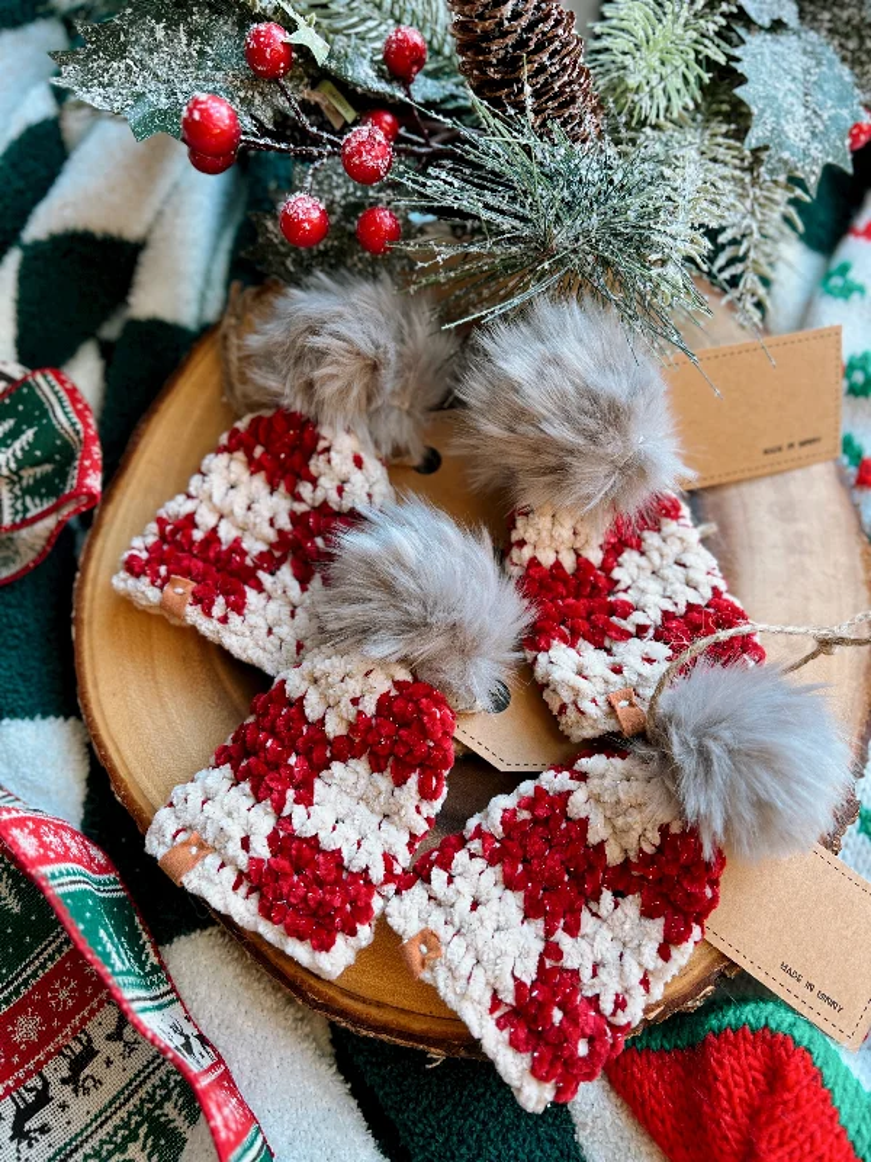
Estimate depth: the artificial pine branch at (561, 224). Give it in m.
0.374 meters
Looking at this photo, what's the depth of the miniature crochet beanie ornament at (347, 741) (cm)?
37.5 centimeters
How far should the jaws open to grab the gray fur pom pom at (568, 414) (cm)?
6.1 centimeters
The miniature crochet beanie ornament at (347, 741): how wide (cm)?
5.3 centimeters
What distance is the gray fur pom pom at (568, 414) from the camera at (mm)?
377 millimeters
